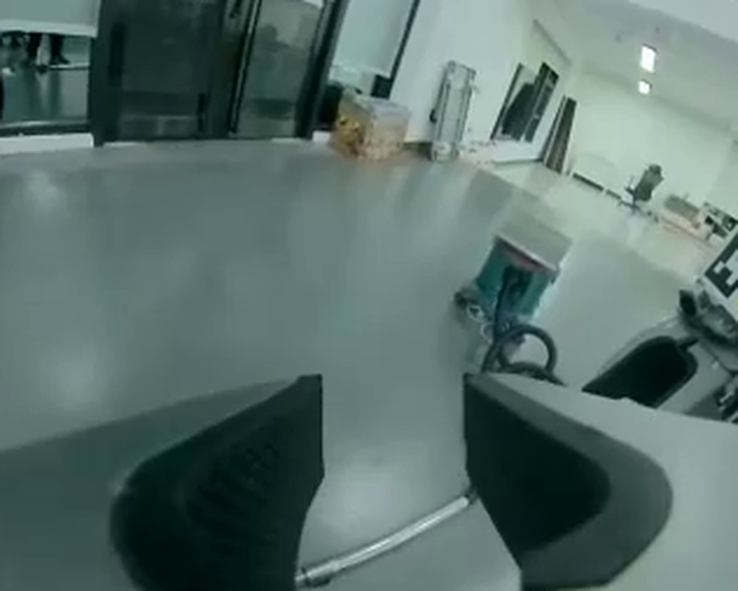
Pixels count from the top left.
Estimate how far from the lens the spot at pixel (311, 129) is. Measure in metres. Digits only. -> 2.640
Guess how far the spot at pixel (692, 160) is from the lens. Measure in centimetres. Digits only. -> 413.1
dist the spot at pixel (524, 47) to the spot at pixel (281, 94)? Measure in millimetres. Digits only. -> 3571
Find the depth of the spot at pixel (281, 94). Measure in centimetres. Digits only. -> 230.2
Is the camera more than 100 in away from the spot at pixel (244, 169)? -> no
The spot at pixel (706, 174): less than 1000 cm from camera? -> yes
